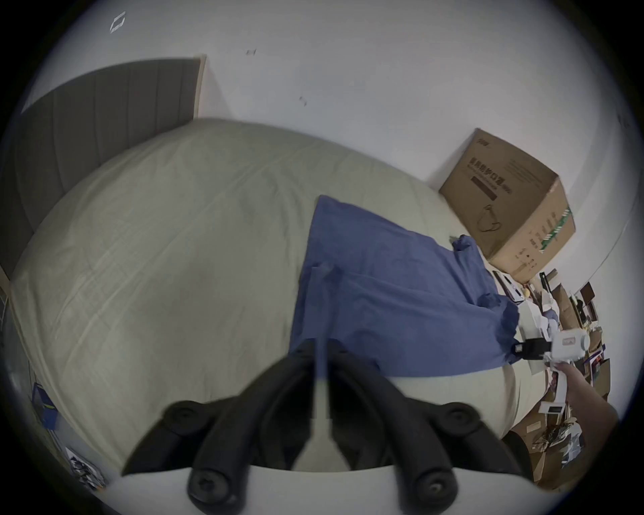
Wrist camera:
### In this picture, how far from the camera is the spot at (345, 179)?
542 millimeters.

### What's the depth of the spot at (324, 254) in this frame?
308 millimeters.

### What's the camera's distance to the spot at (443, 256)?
441 millimeters.

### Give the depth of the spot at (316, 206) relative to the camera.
394 millimeters.

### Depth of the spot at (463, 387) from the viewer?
217 millimeters.

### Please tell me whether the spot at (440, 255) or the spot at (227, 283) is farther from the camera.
The spot at (440, 255).

